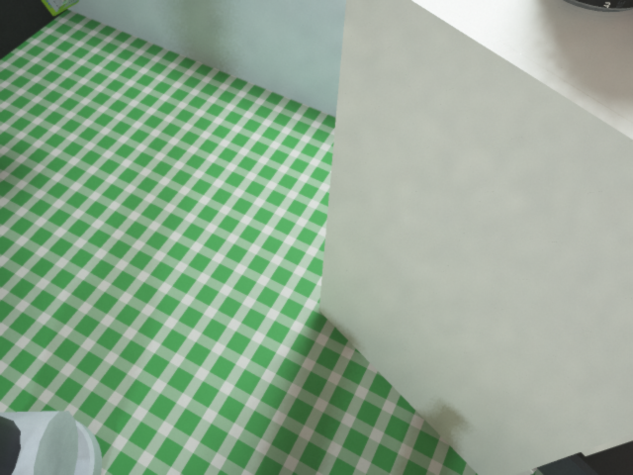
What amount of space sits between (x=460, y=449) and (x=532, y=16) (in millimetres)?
525

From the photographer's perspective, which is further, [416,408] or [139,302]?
[139,302]

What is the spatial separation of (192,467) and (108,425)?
4.89 inches

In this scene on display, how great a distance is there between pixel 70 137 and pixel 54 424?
0.559 meters

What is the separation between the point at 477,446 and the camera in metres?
0.585

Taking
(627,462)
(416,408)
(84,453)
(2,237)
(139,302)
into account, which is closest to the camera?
(627,462)

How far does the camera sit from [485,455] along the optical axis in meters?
0.583

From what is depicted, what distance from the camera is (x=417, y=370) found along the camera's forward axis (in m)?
0.590

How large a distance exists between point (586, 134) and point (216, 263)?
2.000 ft

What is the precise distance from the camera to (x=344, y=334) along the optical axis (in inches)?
28.37

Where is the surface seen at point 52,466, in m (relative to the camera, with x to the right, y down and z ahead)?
(-0.271, 0.235, 0.521)

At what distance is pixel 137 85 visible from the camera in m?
0.981

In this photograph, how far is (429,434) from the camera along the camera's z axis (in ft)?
2.159

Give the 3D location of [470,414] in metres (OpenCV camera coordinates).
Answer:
(0.166, 0.191, 0.548)

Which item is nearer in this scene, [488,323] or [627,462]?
[488,323]

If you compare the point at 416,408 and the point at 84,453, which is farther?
the point at 416,408

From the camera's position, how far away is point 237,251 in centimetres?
79.3

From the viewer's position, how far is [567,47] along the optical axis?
0.269 m

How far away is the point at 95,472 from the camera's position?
0.601m

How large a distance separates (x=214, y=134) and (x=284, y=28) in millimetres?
221

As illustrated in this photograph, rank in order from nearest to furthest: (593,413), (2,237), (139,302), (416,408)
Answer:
(593,413) → (416,408) → (139,302) → (2,237)

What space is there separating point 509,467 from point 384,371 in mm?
190

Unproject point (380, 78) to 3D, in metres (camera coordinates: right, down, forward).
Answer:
(0.043, -0.108, 0.345)
